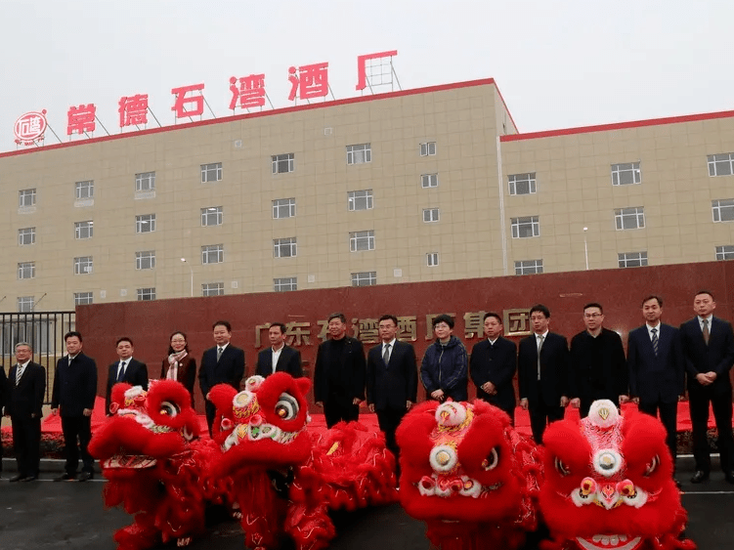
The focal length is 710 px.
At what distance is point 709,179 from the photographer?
24177mm

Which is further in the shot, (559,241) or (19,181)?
(19,181)

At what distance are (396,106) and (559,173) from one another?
6.68m

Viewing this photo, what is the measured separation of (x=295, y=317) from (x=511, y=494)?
6.94m

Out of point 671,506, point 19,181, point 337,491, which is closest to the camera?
point 671,506

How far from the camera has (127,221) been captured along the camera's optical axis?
30367mm

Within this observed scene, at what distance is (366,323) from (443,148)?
57.3ft

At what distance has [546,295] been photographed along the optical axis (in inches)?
368

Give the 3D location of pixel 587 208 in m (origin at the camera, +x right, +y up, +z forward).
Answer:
(8.00, 2.41, 25.19)

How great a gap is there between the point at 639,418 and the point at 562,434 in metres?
0.42

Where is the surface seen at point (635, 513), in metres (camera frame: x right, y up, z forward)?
(1.23, -1.09, 3.17)

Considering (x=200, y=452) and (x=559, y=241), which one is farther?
(x=559, y=241)

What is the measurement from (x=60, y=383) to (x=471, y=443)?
532cm

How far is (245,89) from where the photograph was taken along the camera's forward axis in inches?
1146

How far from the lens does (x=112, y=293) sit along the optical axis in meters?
30.4

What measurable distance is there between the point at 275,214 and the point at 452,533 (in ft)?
83.0

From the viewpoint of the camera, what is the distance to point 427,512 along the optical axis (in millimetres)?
3441

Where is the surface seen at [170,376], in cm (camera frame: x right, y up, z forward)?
(-196, -102, 720)

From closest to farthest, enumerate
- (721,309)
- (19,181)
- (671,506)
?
(671,506), (721,309), (19,181)

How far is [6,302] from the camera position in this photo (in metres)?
32.4

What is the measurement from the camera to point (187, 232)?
29396 millimetres

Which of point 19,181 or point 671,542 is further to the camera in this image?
point 19,181

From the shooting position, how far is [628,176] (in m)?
24.9
